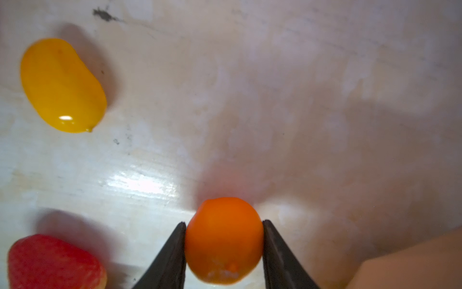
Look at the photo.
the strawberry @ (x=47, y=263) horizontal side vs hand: left
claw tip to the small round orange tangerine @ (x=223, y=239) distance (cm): 2.0
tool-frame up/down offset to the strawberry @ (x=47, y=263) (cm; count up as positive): -0.9
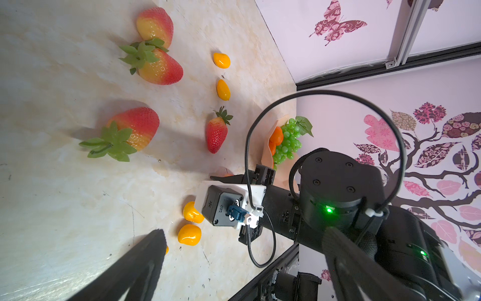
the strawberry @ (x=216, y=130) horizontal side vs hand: left
